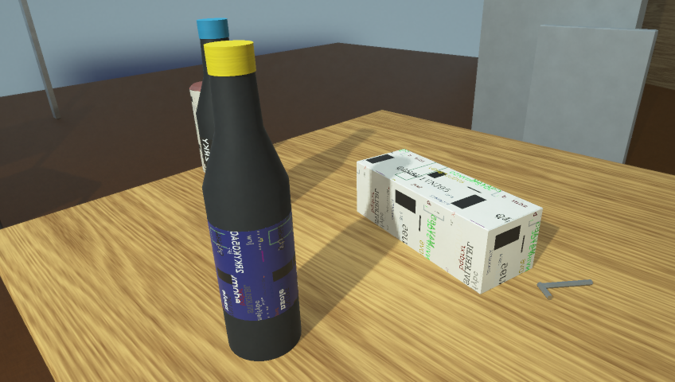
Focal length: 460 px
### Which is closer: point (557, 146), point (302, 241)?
Point (302, 241)

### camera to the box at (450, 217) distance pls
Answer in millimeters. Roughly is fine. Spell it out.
Four hundred twenty-six millimetres

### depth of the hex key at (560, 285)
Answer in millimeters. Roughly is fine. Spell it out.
Four hundred twenty-one millimetres

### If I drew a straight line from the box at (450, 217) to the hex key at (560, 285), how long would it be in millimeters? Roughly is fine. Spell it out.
One hundred eighteen millimetres

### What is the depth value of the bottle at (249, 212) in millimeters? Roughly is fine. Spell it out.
Two hundred ninety-nine millimetres

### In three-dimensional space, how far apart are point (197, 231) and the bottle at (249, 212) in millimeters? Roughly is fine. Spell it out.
Two hundred sixty-four millimetres

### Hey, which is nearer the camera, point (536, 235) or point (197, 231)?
Point (536, 235)

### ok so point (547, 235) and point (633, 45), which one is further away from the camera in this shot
Point (633, 45)

